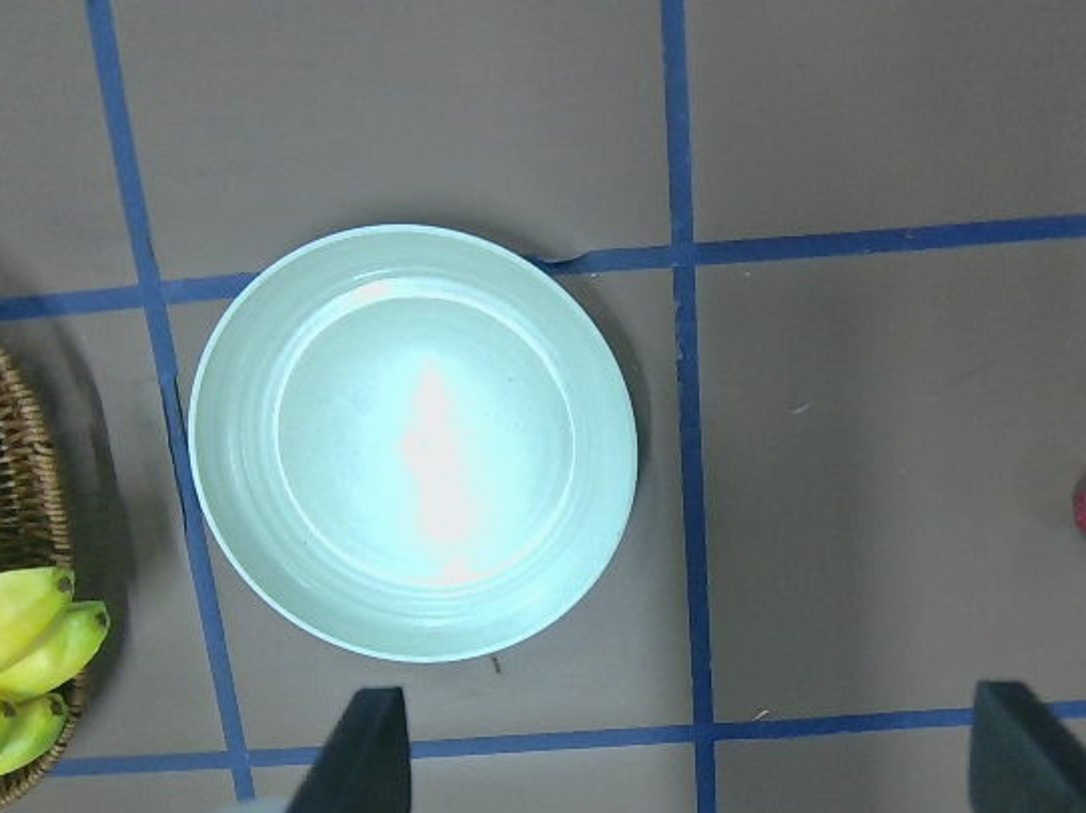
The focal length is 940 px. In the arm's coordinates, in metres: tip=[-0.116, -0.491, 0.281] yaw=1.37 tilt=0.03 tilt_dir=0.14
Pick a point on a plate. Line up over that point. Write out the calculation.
Plate: at (411, 425)
Spot straight below the gripper: (652, 420)
Error right in the picture ≈ -0.110 m
Error up in the picture ≈ 0.000 m
Picture right, in the arm's axes = (cos(yaw), sin(yaw)) = (cos(1.37), sin(1.37)) = (0.199, 0.980)
Picture up, in the arm's axes = (-sin(yaw), cos(yaw)) = (-0.980, 0.199)
Move = error right · picture right + error up · picture up = -0.110 · (0.199, 0.980) + 0.000 · (-0.980, 0.199) = (-0.022, -0.108) m
New position = tip + move = (-0.116, -0.491) + (-0.022, -0.108) = (-0.138, -0.599) m
Length of the move = √((-0.022)² + (-0.108)²) = 0.110 m
Lined up already (within 0.02 m)? 0.110 ≥ 0.02, so no
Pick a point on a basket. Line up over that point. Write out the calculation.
Basket: at (15, 515)
Spot straight below the gripper: (652, 420)
Error right in the picture ≈ -0.299 m
Error up in the picture ≈ -0.039 m
Picture right, in the arm's axes = (cos(yaw), sin(yaw)) = (cos(1.37), sin(1.37)) = (0.199, 0.980)
Picture up, in the arm's axes = (-sin(yaw), cos(yaw)) = (-0.980, 0.199)
Move = error right · picture right + error up · picture up = -0.299 · (0.199, 0.980) + (-0.039) · (-0.980, 0.199) = (-0.021, -0.301) m
New position = tip + move = (-0.116, -0.491) + (-0.021, -0.301) = (-0.137, -0.792) m
Length of the move = √((-0.021)² + (-0.301)²) = 0.302 m
Lined up already (within 0.02 m)? 0.302 ≥ 0.02, so no
